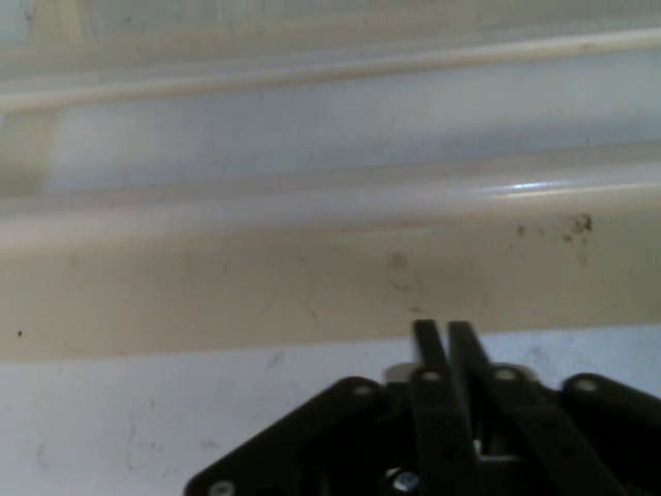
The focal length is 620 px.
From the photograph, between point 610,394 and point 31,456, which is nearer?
point 610,394

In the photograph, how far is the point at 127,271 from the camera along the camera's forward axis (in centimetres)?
33.6

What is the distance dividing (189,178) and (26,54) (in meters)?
0.139

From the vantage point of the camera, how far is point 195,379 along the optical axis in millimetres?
312

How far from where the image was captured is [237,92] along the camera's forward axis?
368 millimetres

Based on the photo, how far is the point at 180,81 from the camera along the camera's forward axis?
0.369 m

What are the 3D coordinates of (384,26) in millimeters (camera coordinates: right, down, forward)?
(31, -130, 368)

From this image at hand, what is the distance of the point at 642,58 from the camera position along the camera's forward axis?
34.5 centimetres

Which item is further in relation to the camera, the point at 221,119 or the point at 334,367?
the point at 221,119

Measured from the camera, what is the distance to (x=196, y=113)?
366 mm

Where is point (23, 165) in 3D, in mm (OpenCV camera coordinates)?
(-179, -48, 368)

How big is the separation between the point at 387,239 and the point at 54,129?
0.210 m

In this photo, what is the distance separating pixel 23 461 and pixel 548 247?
280 mm

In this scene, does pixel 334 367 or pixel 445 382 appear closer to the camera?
pixel 445 382

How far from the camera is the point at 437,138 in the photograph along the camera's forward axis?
343 millimetres

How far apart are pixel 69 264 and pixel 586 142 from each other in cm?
28.4

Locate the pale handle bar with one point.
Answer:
(310,196)

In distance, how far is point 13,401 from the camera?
0.320 m
